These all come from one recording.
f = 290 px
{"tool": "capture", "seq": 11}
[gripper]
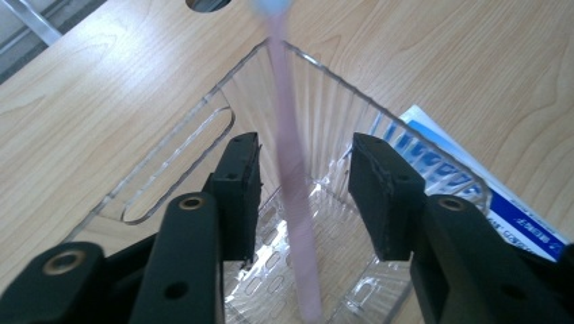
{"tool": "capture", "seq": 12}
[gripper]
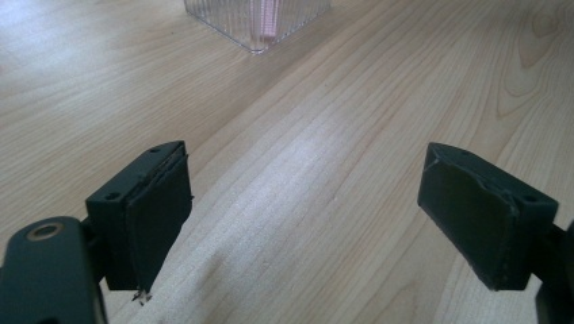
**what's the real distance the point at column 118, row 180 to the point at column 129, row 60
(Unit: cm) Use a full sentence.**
The distance of the point at column 118, row 180 from the point at column 129, row 60 is about 15.7 cm.

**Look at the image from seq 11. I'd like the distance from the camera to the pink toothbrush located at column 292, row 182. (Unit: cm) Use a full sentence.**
Seen from the camera, the pink toothbrush located at column 292, row 182 lies at a depth of 19.9 cm.

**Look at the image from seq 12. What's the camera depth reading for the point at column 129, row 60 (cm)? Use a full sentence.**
Seen from the camera, the point at column 129, row 60 lies at a depth of 19.8 cm.

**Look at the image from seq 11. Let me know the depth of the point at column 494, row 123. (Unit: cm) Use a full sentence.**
The point at column 494, row 123 sits 20.4 cm from the camera.

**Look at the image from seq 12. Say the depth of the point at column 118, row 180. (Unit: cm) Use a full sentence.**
The distance from the camera to the point at column 118, row 180 is 7.5 cm.

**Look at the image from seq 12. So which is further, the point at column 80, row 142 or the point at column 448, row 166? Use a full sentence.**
For the point at column 80, row 142 versus the point at column 448, row 166, the deeper object is the point at column 80, row 142.

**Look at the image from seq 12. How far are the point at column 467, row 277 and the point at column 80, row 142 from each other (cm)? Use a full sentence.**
The direct distance between the point at column 467, row 277 and the point at column 80, row 142 works out to 21.2 cm.

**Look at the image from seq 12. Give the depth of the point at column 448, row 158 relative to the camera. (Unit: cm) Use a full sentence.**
From the lens, the point at column 448, row 158 is about 8.4 cm away.

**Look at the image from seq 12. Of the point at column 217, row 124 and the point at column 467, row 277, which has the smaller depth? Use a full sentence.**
Of the point at column 217, row 124 and the point at column 467, row 277, the lower depth value goes to the point at column 467, row 277.

